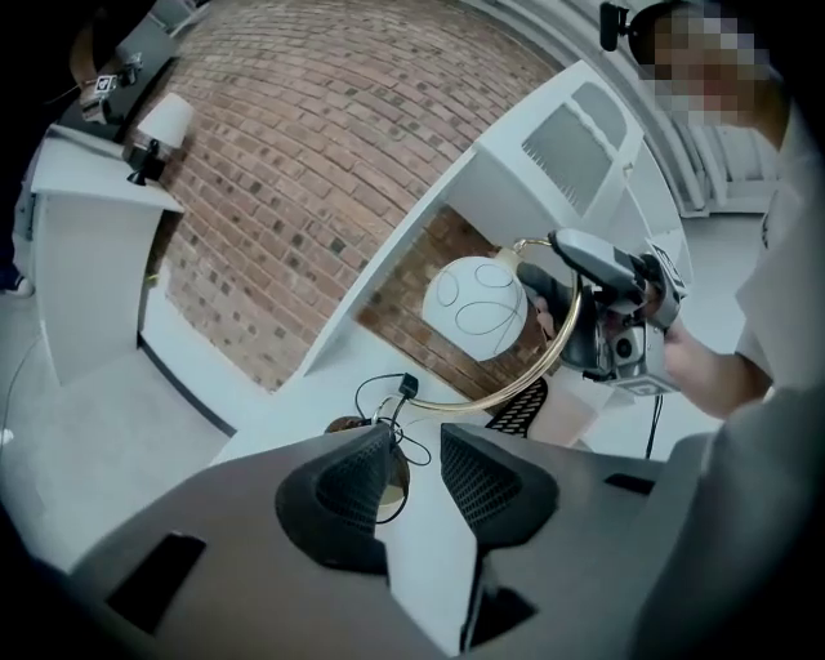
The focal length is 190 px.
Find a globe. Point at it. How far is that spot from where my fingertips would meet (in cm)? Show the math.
Where the fingertips would meet: pixel (426, 418), depth ~ 11.0 cm
Globe: pixel (475, 306), depth ~ 19.7 cm
Ahead = object depth - fingertip depth = 19.7 - 11.0 = 8.7 cm
Right of the fingertips ~ 5.7 cm
Down from the fingertips ~ -7.7 cm
Distance = sqrt(ahead**2 + right**2 + down**2) = sqrt(8.7**2 + 5.7**2 + (-7.7)**2) = 12.9 cm
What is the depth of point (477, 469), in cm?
7.5
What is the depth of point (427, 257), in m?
0.59
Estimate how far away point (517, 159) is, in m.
0.24
